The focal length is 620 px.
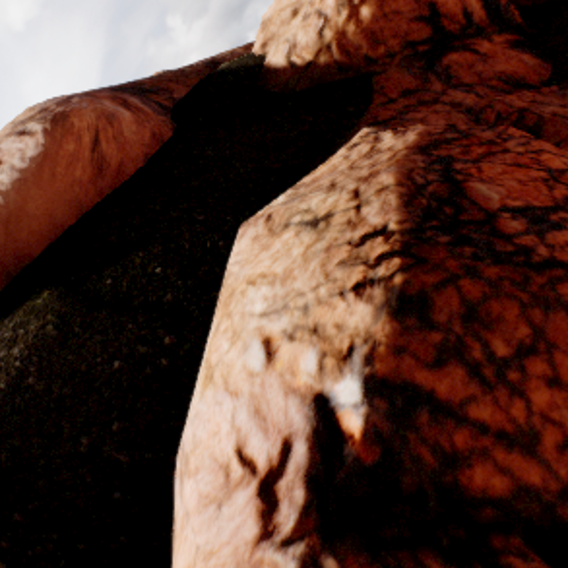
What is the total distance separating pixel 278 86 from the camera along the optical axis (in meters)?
7.10

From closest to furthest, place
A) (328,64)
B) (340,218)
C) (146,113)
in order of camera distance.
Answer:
(340,218) → (328,64) → (146,113)

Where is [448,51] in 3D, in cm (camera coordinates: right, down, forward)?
(170, -246, 648)

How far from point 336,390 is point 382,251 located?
28.8 inches

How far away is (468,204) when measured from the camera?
135 inches

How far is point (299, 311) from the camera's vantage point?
339 cm

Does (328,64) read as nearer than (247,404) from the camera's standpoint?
No

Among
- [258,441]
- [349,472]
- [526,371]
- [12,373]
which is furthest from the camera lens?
[12,373]

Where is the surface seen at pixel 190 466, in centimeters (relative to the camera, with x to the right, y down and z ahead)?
(-51, 92, 339)

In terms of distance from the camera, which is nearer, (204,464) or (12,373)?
(204,464)

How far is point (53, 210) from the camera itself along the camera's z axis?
20.2ft

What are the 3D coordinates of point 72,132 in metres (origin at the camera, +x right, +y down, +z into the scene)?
(-2.33, -1.67, 6.40)

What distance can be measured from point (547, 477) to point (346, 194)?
1.79 meters

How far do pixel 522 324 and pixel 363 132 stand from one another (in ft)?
9.27

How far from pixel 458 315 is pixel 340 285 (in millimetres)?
576

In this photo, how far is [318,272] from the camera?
3.43 meters

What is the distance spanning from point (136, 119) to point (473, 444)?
5.46m

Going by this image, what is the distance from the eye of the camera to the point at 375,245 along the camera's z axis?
3275 millimetres

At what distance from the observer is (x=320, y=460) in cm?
281

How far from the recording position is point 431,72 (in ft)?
21.0

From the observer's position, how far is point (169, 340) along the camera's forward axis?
462 centimetres

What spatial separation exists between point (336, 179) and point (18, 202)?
3.55 metres
